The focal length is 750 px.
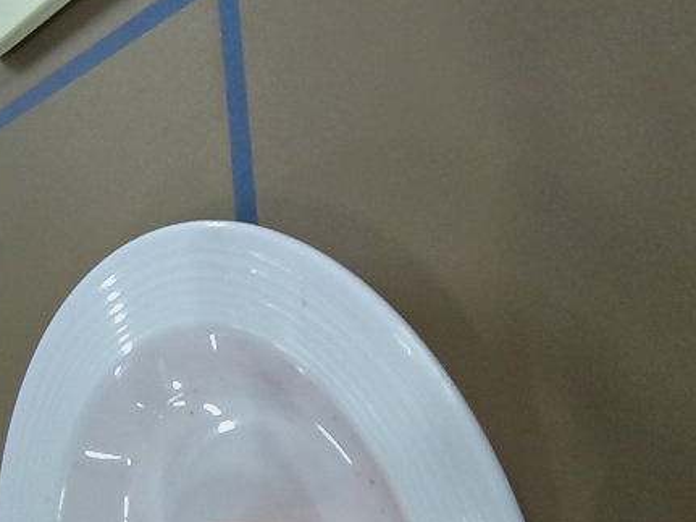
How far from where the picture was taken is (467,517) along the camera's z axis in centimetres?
15.6

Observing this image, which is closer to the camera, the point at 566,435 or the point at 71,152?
the point at 566,435

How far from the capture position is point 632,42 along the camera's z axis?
0.176 meters

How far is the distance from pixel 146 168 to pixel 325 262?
137 millimetres

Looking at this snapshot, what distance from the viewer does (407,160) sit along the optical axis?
0.213 m

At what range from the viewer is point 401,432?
16.8 centimetres

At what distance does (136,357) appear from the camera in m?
0.245

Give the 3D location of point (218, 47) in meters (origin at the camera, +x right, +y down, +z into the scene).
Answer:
(-0.047, -0.077, 0.269)

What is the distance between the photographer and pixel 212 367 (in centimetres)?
23.3

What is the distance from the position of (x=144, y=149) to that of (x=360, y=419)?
0.166 meters

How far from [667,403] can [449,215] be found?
0.071 meters

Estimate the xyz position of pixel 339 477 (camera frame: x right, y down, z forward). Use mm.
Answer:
(-2, 61, 210)

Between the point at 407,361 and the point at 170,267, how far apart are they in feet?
0.301

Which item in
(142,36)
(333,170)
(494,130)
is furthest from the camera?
(142,36)

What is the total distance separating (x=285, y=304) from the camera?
0.639ft

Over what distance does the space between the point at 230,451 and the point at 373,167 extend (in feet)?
0.335

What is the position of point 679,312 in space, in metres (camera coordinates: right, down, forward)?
(0.072, 0.011, 0.166)

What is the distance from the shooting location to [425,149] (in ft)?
0.688

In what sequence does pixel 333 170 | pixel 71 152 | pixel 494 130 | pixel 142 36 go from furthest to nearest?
pixel 71 152
pixel 142 36
pixel 333 170
pixel 494 130

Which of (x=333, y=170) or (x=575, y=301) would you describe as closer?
(x=575, y=301)

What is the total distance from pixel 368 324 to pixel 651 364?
0.063 metres

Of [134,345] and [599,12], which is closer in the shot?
[599,12]

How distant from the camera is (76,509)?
26.3 centimetres
